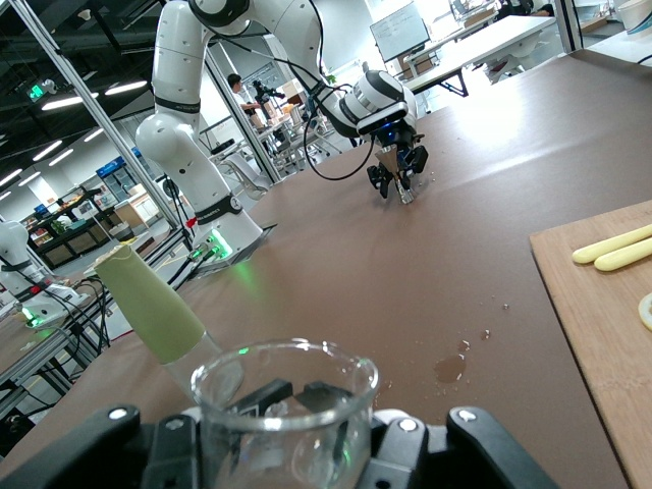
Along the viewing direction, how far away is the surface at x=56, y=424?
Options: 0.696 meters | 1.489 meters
0.696 meters
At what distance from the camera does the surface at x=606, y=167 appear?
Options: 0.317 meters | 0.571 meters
0.571 meters
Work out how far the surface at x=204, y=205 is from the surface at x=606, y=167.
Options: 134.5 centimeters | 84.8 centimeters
84.8 centimeters
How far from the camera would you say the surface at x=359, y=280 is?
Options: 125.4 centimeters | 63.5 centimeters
63.5 centimeters
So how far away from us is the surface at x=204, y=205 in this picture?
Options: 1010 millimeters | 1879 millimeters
1010 millimeters
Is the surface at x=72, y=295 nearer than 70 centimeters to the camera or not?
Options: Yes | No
No
